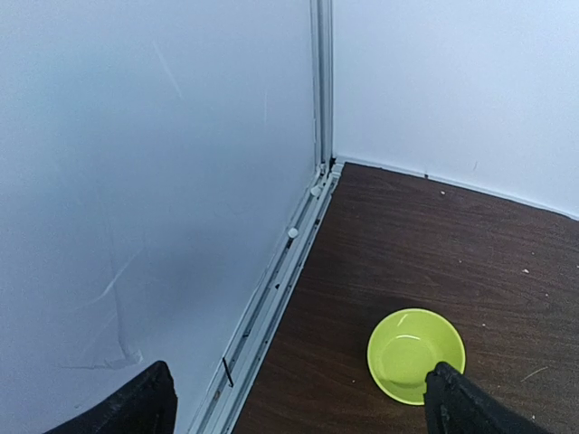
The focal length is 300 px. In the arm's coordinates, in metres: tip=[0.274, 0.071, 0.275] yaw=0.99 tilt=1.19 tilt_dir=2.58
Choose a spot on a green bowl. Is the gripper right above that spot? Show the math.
Green bowl: pixel (412, 339)
Going straight down, the gripper lands: below the picture
Offset right in the picture: about 0.127 m
Offset up in the picture: about 0.109 m
Picture right, in the arm's axes = (cos(yaw), sin(yaw)) = (cos(0.99), sin(0.99)) = (0.549, 0.836)
Picture up, in the arm's axes = (-sin(yaw), cos(yaw)) = (-0.836, 0.549)
Move = offset right * picture right + offset up * picture up = 0.127 * (0.549, 0.836) + 0.109 * (-0.836, 0.549) = (-0.021, 0.166) m
Target = tip + move = (0.274, 0.071) + (-0.021, 0.166) = (0.253, 0.237) m
Length of the move = sqrt((-0.021)^2 + 0.166^2) = 0.167 m
Lined up (within 0.02 m)? 0.167 >= 0.02, so no
